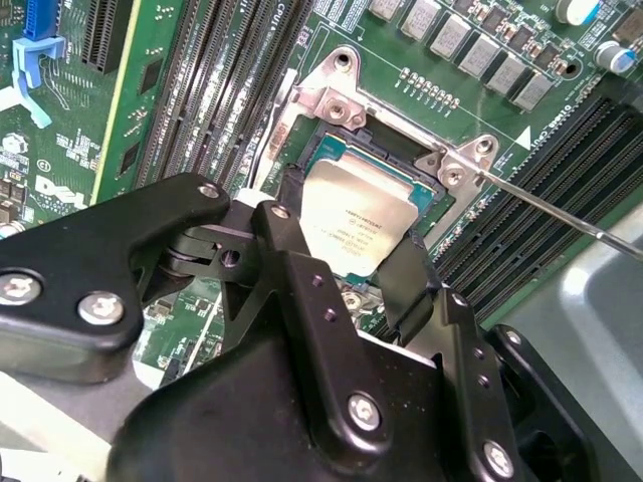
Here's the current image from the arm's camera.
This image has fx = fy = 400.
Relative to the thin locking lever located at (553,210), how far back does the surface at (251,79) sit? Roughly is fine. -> about 23 millimetres
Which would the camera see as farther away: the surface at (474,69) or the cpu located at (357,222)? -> the cpu located at (357,222)
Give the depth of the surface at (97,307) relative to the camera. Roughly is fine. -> about 62 millimetres
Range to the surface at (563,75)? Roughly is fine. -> about 122 millimetres
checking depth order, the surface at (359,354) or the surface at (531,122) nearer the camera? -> the surface at (359,354)
